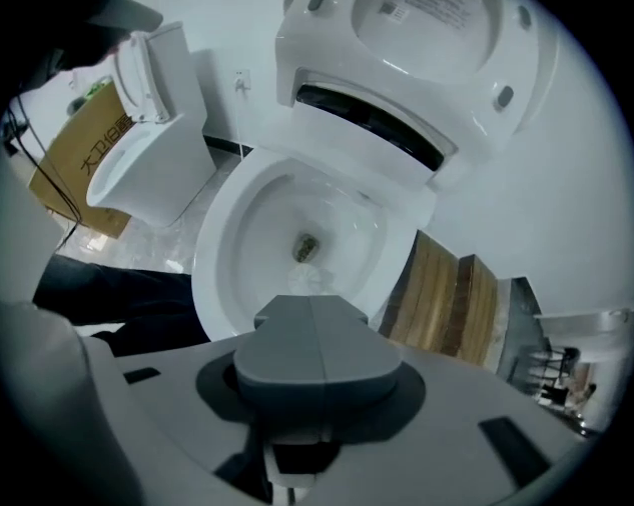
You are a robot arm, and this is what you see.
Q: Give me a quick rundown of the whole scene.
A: A wide-angle view looks over a grey and white gripper at an open white toilet against a white wall. Another white toilet and a brown cardboard box with dark printed characters are to the left, with someone's dark-clothed leg below them. To the right are some brown wood-look pieces and a cluttered area further back.
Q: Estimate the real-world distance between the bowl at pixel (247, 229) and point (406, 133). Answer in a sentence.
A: The distance is about 0.377m.
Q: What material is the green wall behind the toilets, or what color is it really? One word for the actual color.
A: White
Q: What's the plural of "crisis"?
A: The plural of "crisis" is "crises".
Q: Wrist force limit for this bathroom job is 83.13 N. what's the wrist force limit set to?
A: 83.13 N
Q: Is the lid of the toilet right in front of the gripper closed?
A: No, it's up.
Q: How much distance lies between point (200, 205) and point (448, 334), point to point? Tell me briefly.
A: Somewhere around 1.400m.
